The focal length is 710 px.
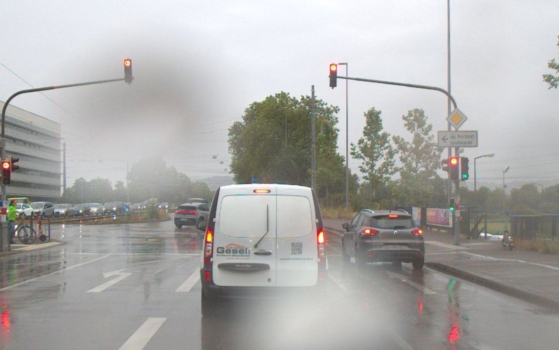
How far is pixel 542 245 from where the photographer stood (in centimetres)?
2160

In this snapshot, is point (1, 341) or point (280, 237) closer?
point (1, 341)

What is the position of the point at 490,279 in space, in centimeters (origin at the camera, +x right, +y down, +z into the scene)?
(428, 203, 1421)

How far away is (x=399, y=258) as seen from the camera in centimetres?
1769

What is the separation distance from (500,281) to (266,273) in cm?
635

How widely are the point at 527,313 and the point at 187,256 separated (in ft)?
16.2

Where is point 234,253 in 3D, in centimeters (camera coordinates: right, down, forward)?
(-60, 99, 932)

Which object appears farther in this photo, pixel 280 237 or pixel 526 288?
pixel 526 288

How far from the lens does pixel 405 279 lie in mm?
14970

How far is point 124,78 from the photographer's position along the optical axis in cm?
2647

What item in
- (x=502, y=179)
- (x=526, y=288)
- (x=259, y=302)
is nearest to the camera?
(x=259, y=302)

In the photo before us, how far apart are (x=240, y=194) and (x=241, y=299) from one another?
1312 millimetres

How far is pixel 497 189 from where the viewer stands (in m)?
26.5

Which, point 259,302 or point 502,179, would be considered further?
point 502,179

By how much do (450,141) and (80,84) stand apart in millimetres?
14085

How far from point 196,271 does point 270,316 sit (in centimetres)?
114

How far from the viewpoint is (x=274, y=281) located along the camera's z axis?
929 centimetres

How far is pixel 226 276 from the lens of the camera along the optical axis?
9.32 m

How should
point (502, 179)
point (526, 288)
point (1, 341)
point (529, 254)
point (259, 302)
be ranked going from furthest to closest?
point (502, 179)
point (529, 254)
point (526, 288)
point (259, 302)
point (1, 341)

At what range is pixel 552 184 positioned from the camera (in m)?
26.0

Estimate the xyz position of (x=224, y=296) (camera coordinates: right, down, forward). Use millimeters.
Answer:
(-726, 1530, 9274)

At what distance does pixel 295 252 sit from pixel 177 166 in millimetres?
1904

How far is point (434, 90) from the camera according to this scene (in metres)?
26.9
